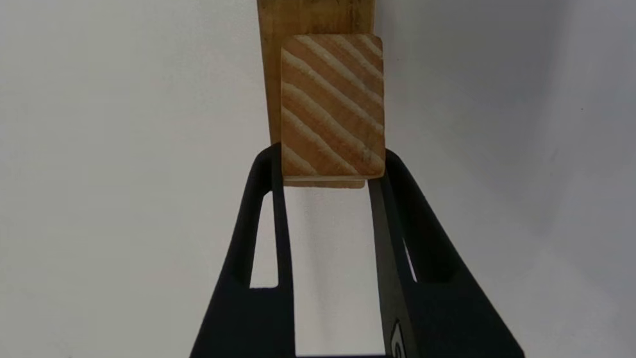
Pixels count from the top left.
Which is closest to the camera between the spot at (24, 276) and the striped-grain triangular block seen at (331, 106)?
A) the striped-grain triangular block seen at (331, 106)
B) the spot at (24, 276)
A) the striped-grain triangular block seen at (331, 106)
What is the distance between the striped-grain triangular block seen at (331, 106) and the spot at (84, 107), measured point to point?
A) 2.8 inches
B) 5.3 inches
B) 5.3 inches
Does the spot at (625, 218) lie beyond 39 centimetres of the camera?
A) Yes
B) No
B) No
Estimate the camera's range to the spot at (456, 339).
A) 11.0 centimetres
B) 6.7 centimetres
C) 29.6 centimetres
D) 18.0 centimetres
B) 6.7 centimetres
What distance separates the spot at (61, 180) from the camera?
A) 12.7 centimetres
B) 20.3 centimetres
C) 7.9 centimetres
B) 20.3 centimetres
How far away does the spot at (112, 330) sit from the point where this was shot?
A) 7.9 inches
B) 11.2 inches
B) 11.2 inches
